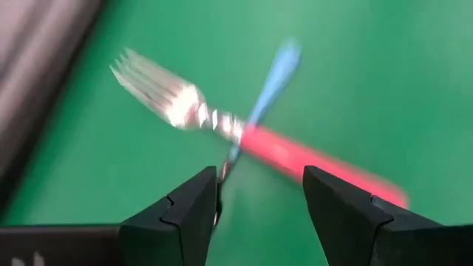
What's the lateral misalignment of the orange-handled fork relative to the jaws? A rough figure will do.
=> 60 millimeters to the left
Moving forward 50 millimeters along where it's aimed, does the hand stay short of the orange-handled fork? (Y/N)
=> Y
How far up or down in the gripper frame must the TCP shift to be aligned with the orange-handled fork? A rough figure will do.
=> 22 millimeters up
